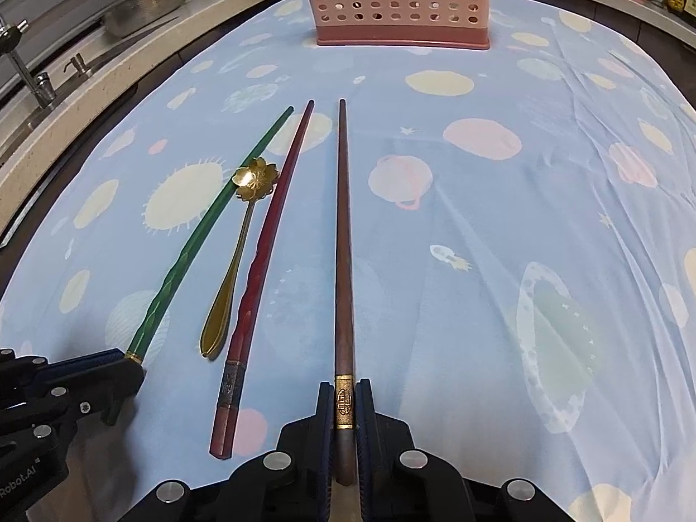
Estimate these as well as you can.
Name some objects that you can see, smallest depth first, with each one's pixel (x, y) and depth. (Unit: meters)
- red chopstick: [228, 405], 0.129 m
- gold flower spoon: [254, 181], 0.178 m

